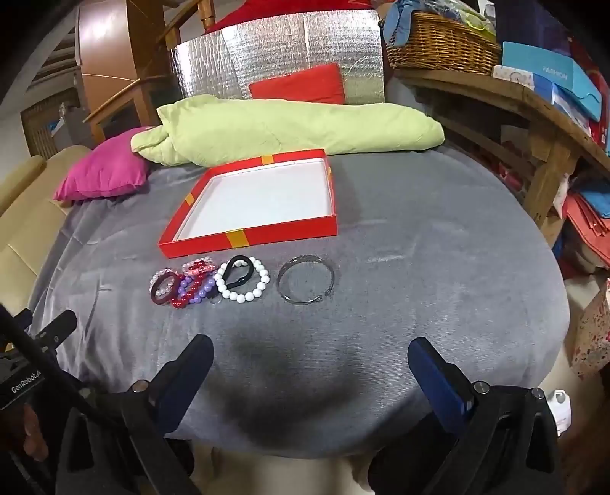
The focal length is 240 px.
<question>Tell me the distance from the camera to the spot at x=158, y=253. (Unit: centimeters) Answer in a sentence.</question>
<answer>The camera sees the spot at x=158, y=253 at a depth of 33.3 cm.</answer>
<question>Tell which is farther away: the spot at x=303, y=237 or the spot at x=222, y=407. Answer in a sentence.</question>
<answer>Comparing the spot at x=303, y=237 with the spot at x=222, y=407, the object at greater depth is the spot at x=303, y=237.</answer>
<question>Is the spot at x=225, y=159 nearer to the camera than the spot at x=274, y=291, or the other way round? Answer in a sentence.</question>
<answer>Of the spot at x=274, y=291 and the spot at x=225, y=159, the camera is closer to the spot at x=274, y=291.</answer>
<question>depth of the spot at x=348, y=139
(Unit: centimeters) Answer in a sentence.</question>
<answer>The camera sees the spot at x=348, y=139 at a depth of 47.3 cm.</answer>
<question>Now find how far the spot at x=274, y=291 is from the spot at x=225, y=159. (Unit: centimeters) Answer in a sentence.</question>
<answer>The estimated distance from the spot at x=274, y=291 to the spot at x=225, y=159 is 43.8 cm.</answer>
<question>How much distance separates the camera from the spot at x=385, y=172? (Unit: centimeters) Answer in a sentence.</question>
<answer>From the lens, the spot at x=385, y=172 is about 41.9 cm away.</answer>
